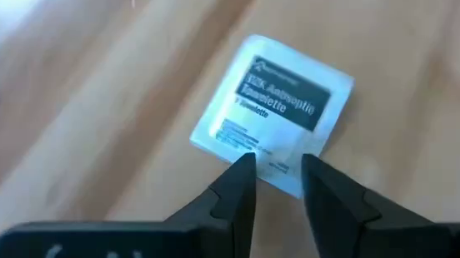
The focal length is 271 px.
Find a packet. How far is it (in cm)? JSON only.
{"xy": [272, 115], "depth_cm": 11.4}
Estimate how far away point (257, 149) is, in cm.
11.0
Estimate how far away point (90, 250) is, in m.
0.035
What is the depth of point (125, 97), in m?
0.117
